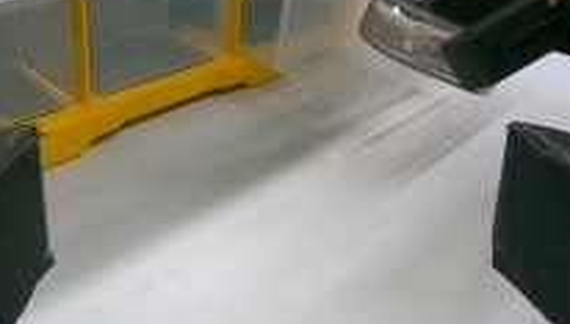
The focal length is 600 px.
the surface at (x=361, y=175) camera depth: 35 cm
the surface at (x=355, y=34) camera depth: 34 cm
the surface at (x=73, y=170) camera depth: 32 cm
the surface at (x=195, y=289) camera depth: 26 cm
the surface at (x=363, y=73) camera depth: 35 cm
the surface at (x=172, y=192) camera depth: 31 cm
